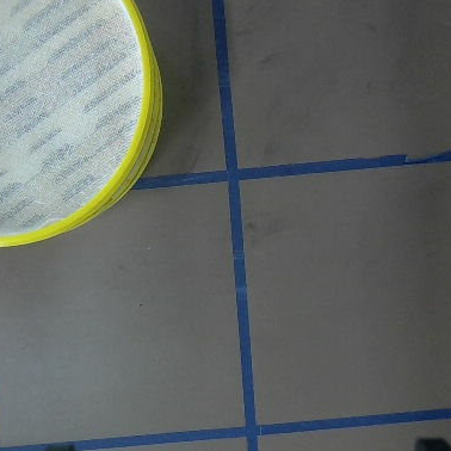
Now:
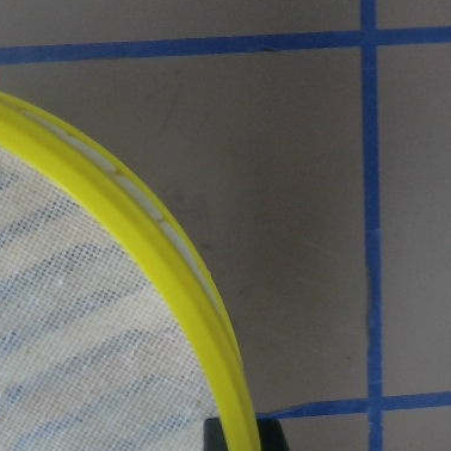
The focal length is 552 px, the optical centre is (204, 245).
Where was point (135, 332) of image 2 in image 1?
out of view
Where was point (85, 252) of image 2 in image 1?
out of view
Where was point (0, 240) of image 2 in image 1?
out of view
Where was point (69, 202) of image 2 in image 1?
out of view
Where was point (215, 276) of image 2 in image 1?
[378, 51]
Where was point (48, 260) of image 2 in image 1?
out of view
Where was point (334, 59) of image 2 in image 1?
out of view
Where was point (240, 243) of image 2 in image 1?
[396, 26]
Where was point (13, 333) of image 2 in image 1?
out of view
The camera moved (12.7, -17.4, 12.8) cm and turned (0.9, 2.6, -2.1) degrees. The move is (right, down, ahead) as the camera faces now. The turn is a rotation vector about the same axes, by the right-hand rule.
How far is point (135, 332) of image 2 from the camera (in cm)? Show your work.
Match in image 1: out of view, so can't triangulate
Depth by eye ≈ 15.3 cm
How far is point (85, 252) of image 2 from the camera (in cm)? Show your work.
Match in image 1: out of view, so can't triangulate
Depth by eye ≈ 15.1 cm
